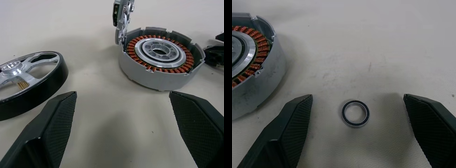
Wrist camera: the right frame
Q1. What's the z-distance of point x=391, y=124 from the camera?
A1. Close to 9.7 centimeters.

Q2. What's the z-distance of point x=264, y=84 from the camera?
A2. Close to 9.4 centimeters.

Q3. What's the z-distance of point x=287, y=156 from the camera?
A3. Close to 6.1 centimeters.

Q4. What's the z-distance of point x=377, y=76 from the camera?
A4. Close to 12.4 centimeters.

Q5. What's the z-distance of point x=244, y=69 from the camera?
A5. Close to 9.6 centimeters.

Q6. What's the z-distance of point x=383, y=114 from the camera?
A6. Close to 10.2 centimeters.

